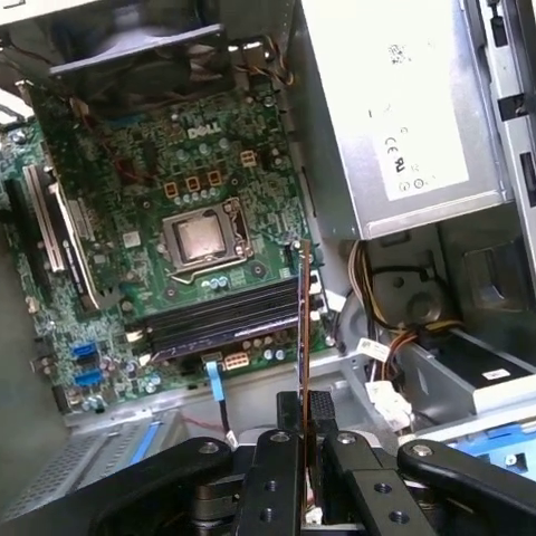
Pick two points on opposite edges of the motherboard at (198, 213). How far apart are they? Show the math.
Real size: about 24.5 cm
Edge pixels: (15, 261), (299, 187)
Apparent size = sqrt((299 - 15)^2 + (261 - 187)^2) = 293 px
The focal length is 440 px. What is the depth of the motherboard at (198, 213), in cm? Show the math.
Depth = focal length * real size / apparent size = 440 * 24.5 / 293 = 36.8 cm
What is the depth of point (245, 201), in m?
0.365
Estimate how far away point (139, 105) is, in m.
0.295
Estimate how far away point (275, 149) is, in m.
0.351
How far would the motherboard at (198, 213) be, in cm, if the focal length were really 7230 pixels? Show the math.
Depth = focal length * real size / apparent size = 7230 * 24.5 / 293 = 604.6 cm
